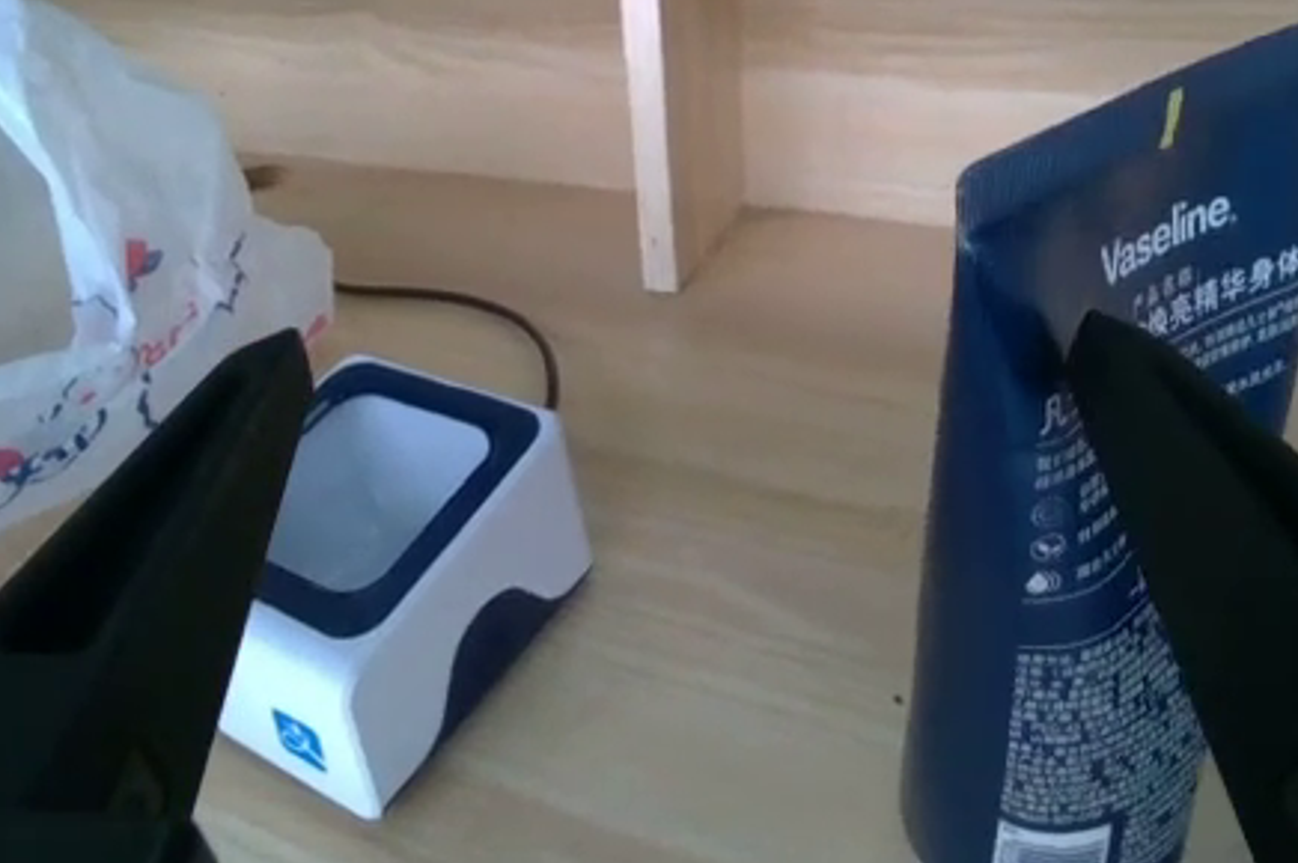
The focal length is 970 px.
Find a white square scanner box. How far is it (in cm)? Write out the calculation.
Position in the image: (430, 552)
Edge pixels: (353, 810), (478, 391)
Size in the image = sqrt((478 - 353)**2 + (810 - 391)**2) = 437 px
Actual size ~ 12.0 cm
Depth = focal length * actual size / size in the image = 970 * 12.0 / 437 = 26.6 cm
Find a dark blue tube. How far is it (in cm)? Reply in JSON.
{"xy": [1150, 215], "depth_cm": 11.7}
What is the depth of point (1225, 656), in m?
0.091
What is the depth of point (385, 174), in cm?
62.3
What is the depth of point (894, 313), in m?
0.428
